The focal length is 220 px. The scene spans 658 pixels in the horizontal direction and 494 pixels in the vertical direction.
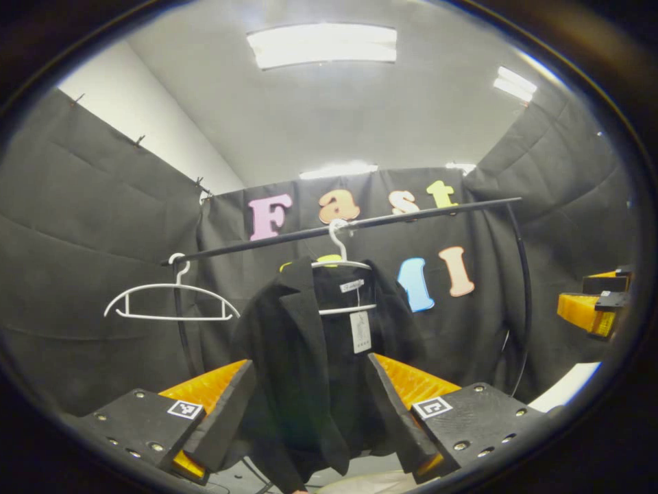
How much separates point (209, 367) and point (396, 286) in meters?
1.054

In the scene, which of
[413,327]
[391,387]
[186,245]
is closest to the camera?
[391,387]

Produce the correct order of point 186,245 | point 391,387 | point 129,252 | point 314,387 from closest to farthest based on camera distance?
point 391,387, point 314,387, point 129,252, point 186,245

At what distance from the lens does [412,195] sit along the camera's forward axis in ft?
3.889

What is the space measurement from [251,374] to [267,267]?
1.033 meters

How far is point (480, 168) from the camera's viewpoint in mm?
1114

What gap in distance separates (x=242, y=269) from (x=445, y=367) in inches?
48.07

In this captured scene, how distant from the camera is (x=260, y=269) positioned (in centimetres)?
113.3

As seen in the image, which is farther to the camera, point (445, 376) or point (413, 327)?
point (445, 376)

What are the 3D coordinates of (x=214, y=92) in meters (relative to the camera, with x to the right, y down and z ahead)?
(-1.101, -1.811, 1.473)

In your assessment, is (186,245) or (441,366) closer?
(441,366)

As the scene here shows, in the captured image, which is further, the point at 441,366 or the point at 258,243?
the point at 441,366

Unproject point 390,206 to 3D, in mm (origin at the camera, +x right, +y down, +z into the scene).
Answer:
(353, -262, 1199)

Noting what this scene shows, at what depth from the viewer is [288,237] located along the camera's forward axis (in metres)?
0.469

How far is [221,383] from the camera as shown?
100 millimetres

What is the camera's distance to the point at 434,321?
2.976 feet

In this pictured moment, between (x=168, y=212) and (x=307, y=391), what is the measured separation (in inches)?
49.77

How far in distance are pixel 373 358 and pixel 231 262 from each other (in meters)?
1.172

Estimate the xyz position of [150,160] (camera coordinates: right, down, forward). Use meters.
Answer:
(-1.034, -0.593, 0.877)

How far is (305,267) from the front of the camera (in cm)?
34.1

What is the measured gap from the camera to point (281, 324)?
292 millimetres

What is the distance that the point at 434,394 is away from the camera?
8.0 cm

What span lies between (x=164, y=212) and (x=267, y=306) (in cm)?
112.3
